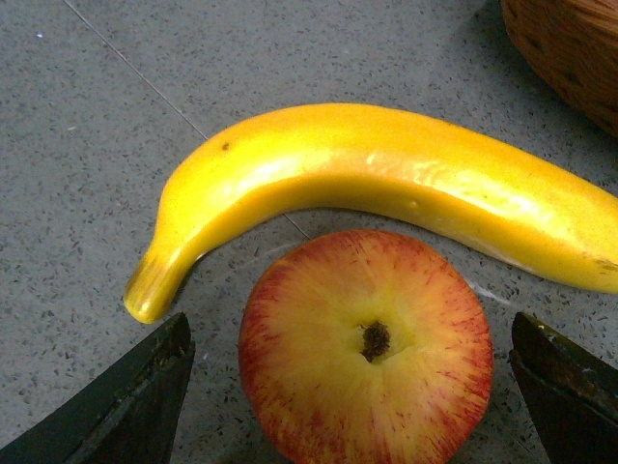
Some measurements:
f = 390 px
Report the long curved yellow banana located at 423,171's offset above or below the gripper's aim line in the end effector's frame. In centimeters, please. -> Move 2.2 cm up.
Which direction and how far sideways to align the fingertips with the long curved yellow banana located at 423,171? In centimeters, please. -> My estimate is 3.1 cm right.
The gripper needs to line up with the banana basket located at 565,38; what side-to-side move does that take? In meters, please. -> Looks like 0.094 m right.
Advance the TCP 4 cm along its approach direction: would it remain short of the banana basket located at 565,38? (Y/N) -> Y.
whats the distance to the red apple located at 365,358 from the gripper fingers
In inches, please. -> Close to 0.6 in.
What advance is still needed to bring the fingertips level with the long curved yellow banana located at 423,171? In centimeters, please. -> Estimated 5.1 cm.
